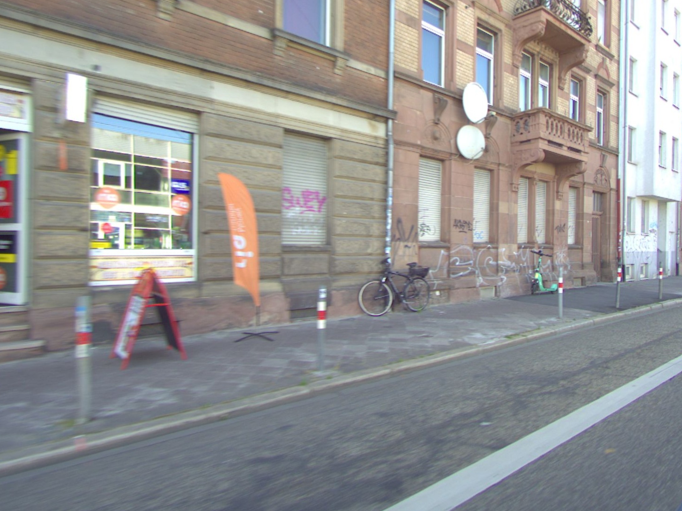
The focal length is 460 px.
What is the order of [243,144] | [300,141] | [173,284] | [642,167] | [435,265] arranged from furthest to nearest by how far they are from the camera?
[642,167], [435,265], [300,141], [243,144], [173,284]

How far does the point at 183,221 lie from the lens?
24.9ft

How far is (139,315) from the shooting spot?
650cm

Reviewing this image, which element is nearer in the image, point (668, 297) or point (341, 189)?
point (341, 189)

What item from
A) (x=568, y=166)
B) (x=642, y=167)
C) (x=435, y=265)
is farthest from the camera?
(x=642, y=167)

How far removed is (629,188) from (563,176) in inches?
229

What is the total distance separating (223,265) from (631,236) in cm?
1741

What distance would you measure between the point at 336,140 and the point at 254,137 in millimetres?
1765

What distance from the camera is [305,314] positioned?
8.48 m

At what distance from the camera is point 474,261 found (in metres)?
11.7

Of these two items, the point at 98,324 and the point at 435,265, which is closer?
the point at 98,324

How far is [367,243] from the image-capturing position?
365 inches

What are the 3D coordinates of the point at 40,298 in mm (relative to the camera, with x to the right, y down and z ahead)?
(-3729, 511, 5858)

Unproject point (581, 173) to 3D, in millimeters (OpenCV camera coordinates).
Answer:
(8195, -2699, 15550)

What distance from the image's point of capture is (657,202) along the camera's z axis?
20174 millimetres

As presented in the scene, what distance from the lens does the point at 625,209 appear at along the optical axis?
58.7 ft

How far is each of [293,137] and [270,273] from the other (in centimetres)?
243

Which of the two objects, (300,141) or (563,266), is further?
(563,266)

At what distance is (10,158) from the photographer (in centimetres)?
613

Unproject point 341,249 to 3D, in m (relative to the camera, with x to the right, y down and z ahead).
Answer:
(0.00, -0.12, 8.85)

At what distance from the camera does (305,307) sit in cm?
841

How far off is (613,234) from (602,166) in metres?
2.57

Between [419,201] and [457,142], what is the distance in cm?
176
